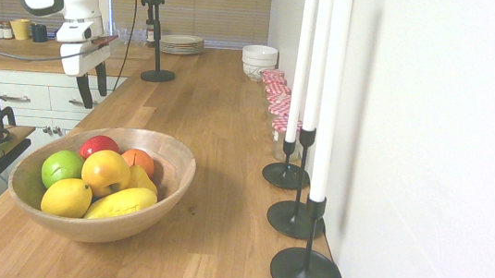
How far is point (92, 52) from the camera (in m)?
0.89
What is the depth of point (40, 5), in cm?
81.8
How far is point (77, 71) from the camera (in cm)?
82.0
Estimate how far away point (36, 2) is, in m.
0.82
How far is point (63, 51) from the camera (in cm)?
81.2
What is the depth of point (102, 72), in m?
0.96
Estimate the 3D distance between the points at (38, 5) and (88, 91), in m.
0.23
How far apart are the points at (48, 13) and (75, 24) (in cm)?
6.7
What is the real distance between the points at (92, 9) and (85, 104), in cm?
23.4
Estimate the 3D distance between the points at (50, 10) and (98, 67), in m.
0.19
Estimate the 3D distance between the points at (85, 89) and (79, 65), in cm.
8.3
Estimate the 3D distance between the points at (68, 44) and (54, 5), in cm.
9.7
